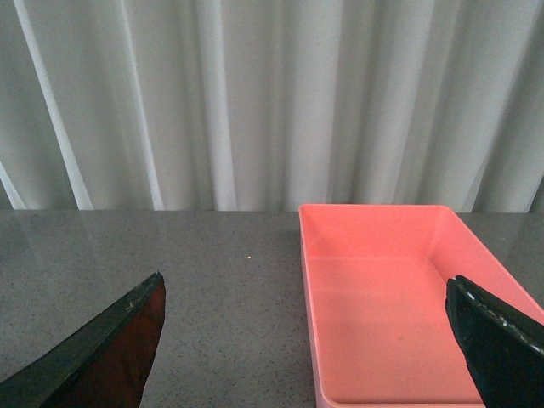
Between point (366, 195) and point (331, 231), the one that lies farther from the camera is point (366, 195).
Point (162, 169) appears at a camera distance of 683 mm.
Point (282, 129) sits 674 mm from the camera.
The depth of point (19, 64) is 604 mm.
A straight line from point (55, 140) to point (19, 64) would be 145 mm long.
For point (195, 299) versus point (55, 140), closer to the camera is point (195, 299).
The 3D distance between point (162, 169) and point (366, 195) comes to 430 mm.
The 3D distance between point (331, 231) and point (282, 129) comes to 238 mm.
